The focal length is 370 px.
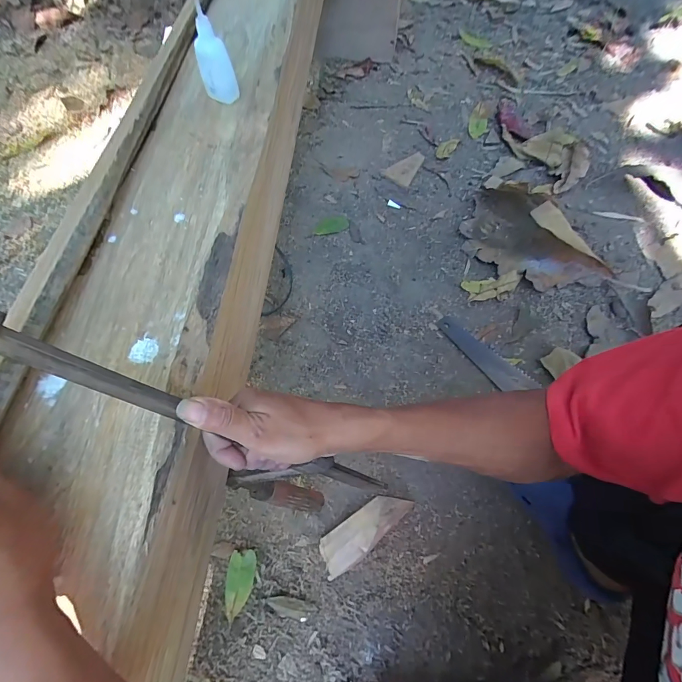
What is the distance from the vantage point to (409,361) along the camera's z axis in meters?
0.721

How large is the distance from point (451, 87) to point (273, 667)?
1.415 m

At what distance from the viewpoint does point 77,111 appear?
1.089 m

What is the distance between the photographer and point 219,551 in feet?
1.854

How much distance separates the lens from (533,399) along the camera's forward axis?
0.337 m

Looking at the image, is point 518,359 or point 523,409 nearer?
point 523,409

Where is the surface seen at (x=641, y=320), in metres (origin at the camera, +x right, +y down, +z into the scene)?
(0.592, -0.041, 0.725)

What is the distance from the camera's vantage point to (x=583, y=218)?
0.871 meters

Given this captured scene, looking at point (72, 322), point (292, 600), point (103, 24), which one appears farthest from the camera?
point (103, 24)

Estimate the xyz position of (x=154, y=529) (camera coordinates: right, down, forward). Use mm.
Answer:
(-127, 128, 251)

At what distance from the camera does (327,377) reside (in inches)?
27.72

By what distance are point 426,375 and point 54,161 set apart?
43.84 inches

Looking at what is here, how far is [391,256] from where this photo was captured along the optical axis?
834 mm

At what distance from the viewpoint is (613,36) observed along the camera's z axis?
3.759 ft

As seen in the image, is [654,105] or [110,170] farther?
[654,105]

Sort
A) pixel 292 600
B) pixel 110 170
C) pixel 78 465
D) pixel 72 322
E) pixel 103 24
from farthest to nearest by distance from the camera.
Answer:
pixel 103 24
pixel 292 600
pixel 110 170
pixel 72 322
pixel 78 465

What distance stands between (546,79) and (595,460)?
1.234 meters

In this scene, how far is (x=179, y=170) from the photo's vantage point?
0.391 meters

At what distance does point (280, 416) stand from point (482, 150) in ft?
3.205

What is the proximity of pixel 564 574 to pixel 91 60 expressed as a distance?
1.830 m

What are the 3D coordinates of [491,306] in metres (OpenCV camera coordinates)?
(0.313, -0.072, 0.768)

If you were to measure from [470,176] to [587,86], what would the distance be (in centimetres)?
50.8

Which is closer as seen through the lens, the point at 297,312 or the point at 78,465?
the point at 78,465
